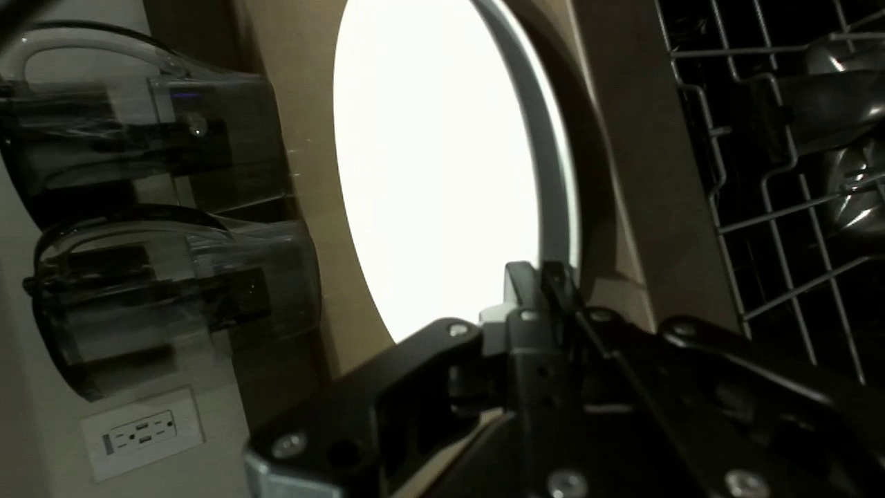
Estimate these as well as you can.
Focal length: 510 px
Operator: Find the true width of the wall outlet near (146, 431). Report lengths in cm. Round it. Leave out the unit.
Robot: 8
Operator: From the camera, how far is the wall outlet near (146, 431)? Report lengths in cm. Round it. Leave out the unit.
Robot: 64
